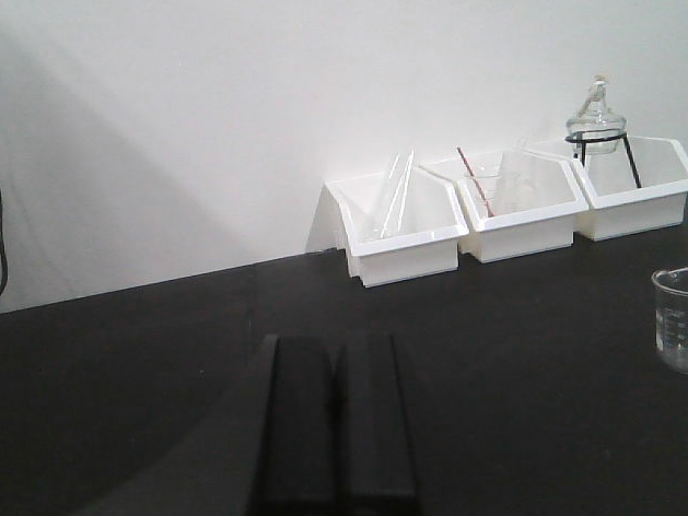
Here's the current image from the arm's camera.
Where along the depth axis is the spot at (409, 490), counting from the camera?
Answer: Around 73 mm
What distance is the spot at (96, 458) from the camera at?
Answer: Around 459 mm
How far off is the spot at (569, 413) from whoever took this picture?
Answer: Around 418 mm
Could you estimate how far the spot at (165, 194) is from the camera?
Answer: Around 848 mm
